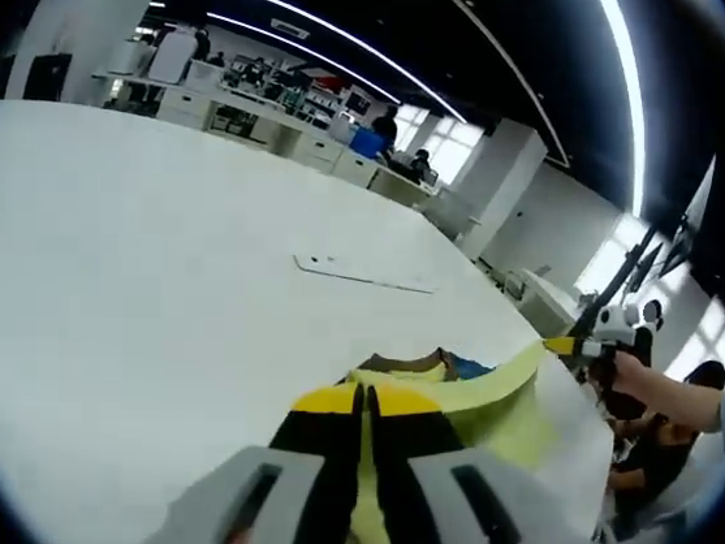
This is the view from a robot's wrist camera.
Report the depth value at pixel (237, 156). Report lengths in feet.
2.0 feet
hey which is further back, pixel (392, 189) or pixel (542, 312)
pixel (392, 189)
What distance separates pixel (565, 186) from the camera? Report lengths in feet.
12.4 feet
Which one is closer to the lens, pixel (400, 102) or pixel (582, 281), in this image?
pixel (582, 281)
